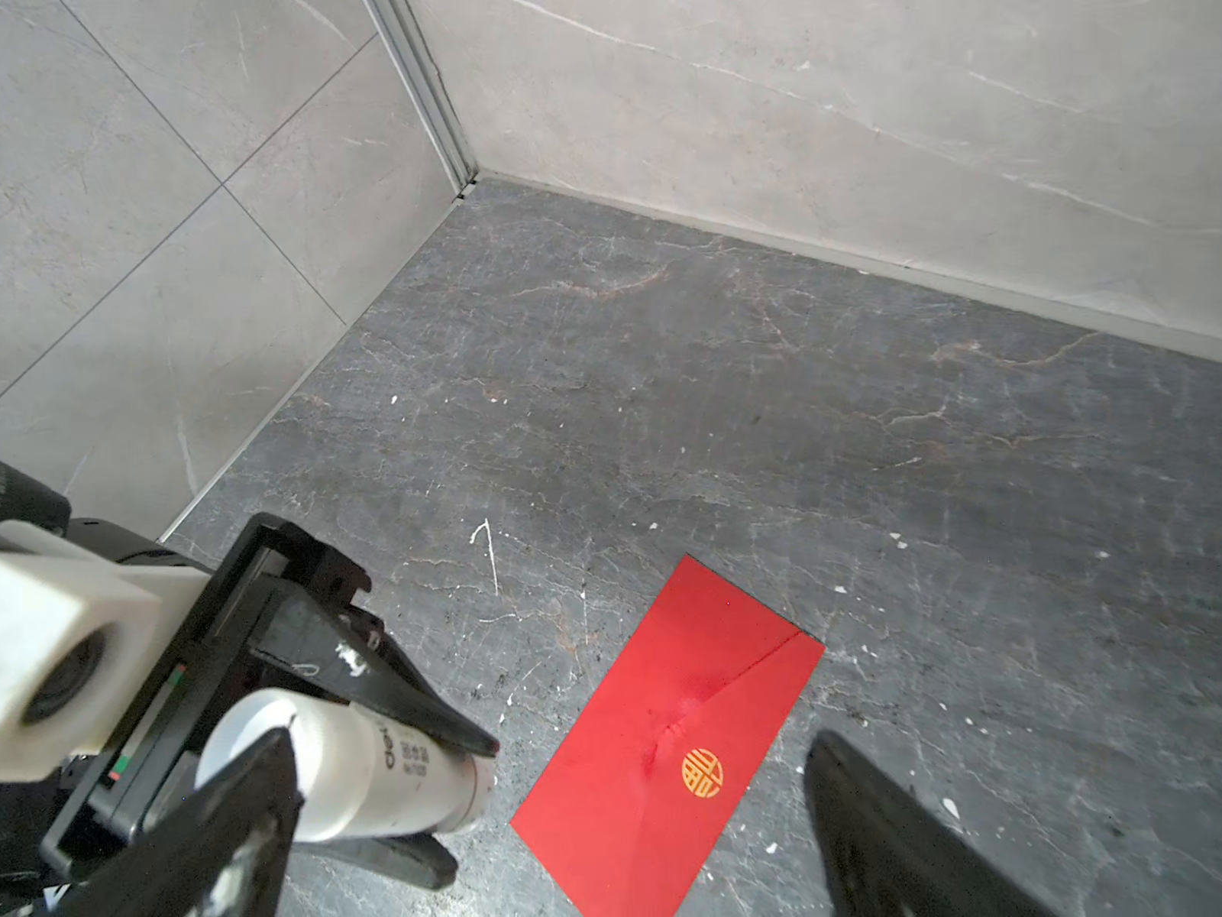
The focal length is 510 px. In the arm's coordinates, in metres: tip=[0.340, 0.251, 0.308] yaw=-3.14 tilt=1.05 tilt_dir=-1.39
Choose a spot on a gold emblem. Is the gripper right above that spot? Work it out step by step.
Gold emblem: at (701, 774)
Going straight down, the gripper lands at: (677, 782)
Error right in the picture ≈ 0.016 m
Error up in the picture ≈ 0.004 m
Picture right, in the arm's axes = (cos(yaw), sin(yaw)) = (cos(-3.14), sin(-3.14)) = (-1.000, -0.002)
Picture up, in the arm's axes = (-sin(yaw), cos(yaw)) = (0.002, -1.000)
Move = error right × picture right + error up × picture up = 0.016 × (-1.000, -0.002) + 0.004 × (0.002, -1.000) = (-0.016, -0.004) m
Target = tip + move = (0.340, 0.251) + (-0.016, -0.004) = (0.324, 0.247) m
Length of the move = √((-0.016)² + (-0.004)²) = 0.016 m
Lined up (within 0.02 m)? 0.016 < 0.02, so yes
